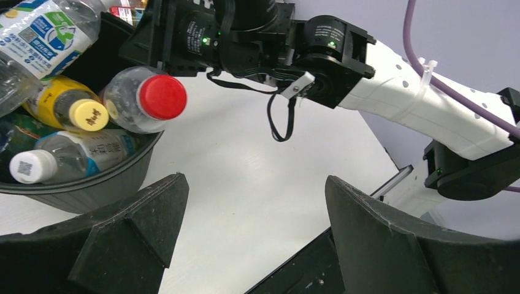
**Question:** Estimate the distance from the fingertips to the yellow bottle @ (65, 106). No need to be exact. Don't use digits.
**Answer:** Two hundred thirty-six millimetres

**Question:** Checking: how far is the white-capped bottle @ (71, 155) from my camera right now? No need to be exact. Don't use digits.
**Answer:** Two hundred sixty-eight millimetres

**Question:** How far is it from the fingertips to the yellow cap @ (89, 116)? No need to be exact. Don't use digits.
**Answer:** Two hundred one millimetres

